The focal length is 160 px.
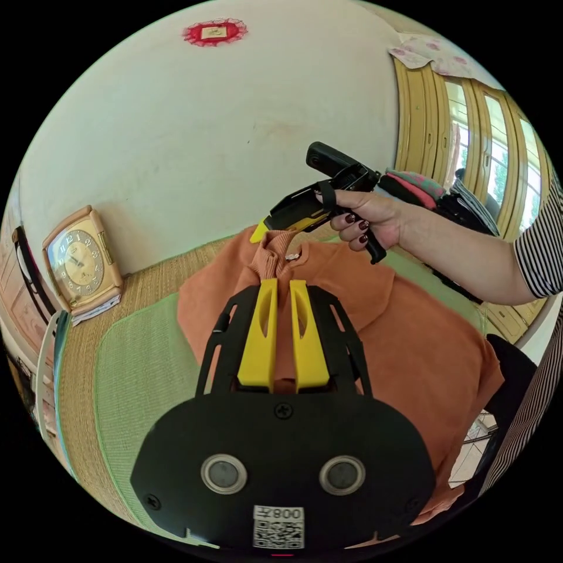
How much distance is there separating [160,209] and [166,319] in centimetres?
47.2

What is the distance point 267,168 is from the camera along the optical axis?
68.8cm

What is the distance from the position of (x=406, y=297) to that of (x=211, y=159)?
91.2cm

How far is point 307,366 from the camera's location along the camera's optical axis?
0.068 m

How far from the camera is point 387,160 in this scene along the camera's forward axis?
1.078 meters

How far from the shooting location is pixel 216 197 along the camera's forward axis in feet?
2.131

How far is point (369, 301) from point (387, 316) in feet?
0.235

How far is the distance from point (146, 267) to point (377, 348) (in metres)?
0.956

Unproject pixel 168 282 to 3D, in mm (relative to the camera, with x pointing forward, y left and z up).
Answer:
(545, 444, 14)

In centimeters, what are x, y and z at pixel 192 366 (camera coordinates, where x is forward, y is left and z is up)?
(33.3, 21.7, -19.0)

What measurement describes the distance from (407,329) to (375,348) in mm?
122

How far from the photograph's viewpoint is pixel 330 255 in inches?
25.02

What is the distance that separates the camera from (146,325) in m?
0.405

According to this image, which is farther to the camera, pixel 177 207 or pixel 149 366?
pixel 177 207

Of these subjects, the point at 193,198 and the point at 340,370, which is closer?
the point at 340,370

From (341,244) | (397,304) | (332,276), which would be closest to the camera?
(397,304)

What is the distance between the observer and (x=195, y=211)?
635 millimetres

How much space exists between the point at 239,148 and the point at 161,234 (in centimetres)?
51.8

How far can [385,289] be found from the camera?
48.9 centimetres

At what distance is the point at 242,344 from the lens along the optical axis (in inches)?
3.03

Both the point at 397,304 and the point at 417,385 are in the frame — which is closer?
the point at 417,385

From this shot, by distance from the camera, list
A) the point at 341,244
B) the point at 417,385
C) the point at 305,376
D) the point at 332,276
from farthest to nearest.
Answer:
1. the point at 341,244
2. the point at 332,276
3. the point at 417,385
4. the point at 305,376

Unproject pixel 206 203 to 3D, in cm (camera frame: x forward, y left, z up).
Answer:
(64.1, 34.8, 37.4)
